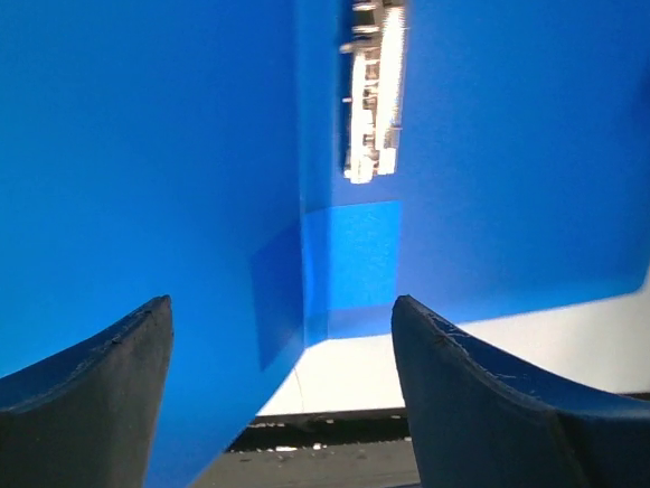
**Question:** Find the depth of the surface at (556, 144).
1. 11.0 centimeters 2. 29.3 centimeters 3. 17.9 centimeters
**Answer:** 2.

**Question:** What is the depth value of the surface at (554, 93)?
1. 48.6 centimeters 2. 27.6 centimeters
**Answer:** 2.

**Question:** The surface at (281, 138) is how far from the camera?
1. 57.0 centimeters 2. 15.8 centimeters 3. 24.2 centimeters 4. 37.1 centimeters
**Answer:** 3.

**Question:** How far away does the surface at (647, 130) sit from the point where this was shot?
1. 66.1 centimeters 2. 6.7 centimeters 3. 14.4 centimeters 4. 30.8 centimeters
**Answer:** 4.

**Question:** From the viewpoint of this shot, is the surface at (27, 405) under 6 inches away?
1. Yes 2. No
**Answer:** 1.

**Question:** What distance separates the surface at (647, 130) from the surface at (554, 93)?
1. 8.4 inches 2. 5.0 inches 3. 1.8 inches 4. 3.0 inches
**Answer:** 4.

